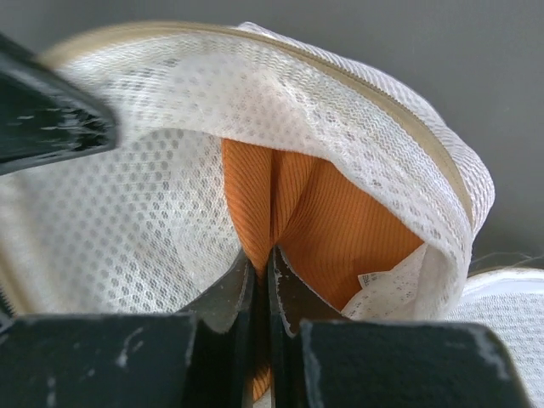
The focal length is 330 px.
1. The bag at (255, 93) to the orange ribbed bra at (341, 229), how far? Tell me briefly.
Looks like 78 millimetres.
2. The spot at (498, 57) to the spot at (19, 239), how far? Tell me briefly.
Looks like 252 millimetres.
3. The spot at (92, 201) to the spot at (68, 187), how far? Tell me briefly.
Looks like 10 millimetres.
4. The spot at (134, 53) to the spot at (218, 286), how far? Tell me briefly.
Looks like 71 millimetres.
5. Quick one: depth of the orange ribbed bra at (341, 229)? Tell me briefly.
The camera is 156 millimetres from the orange ribbed bra at (341, 229).
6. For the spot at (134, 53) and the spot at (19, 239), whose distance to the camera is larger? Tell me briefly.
Looks like the spot at (19, 239).
